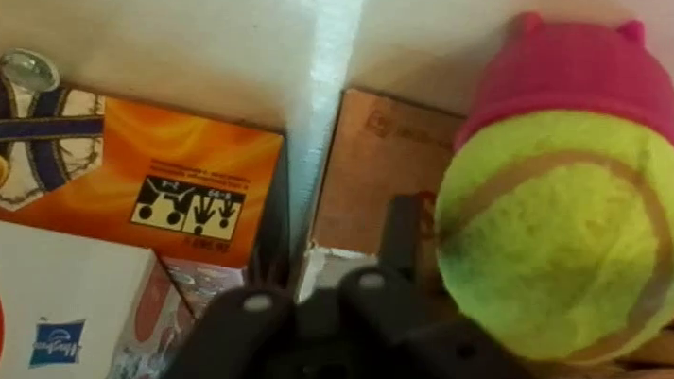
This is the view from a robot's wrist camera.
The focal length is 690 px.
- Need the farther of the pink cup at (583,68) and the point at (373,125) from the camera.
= point at (373,125)
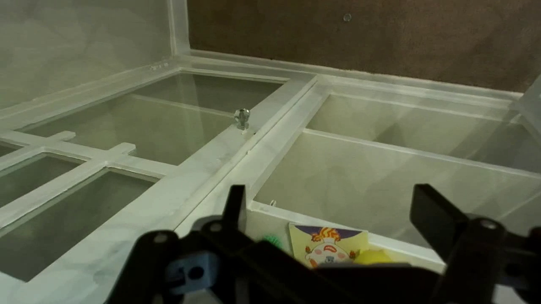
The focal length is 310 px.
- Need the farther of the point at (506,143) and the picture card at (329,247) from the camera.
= point at (506,143)
